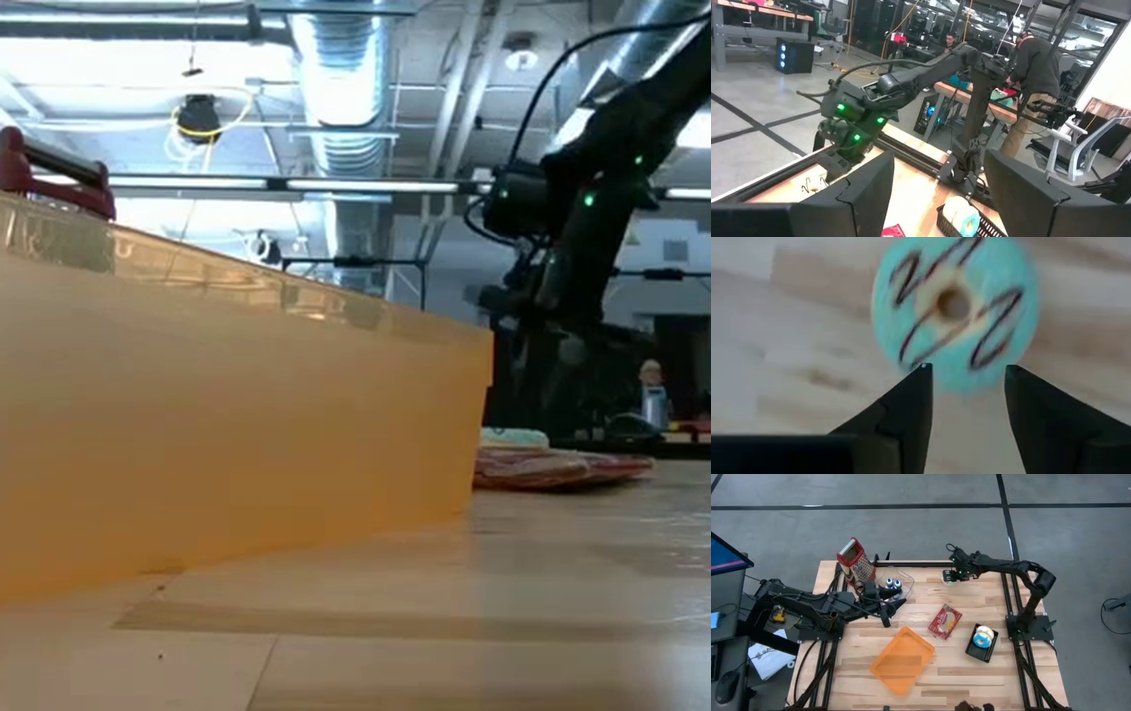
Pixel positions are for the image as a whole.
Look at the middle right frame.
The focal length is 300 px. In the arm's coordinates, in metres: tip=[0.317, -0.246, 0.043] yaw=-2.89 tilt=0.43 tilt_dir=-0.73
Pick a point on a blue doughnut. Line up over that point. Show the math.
Blue doughnut: pixel (955, 304)
Spot straight below the gripper: (981, 366)
Gap right in the image ≈ -0.012 m
Gap up in the image ≈ 0.028 m
Image right, in the arm's axes = (cos(yaw), sin(yaw)) = (cos(-2.89), sin(-2.89)) = (-0.969, -0.249)
Image up, in the arm's axes = (-sin(yaw), cos(yaw)) = (0.249, -0.969)
Move = gap right × image right + gap up × image up = -0.012 × (-0.969, -0.249) + 0.028 × (0.249, -0.969) = (0.019, -0.024) m
Target = tip + move = (0.317, -0.246) + (0.019, -0.024) = (0.336, -0.270) m
Distance to move = √(0.019² + (-0.024)²) = 0.031 m
Lined up before the move (within 0.02 m)? 0.031 ≥ 0.02, so no
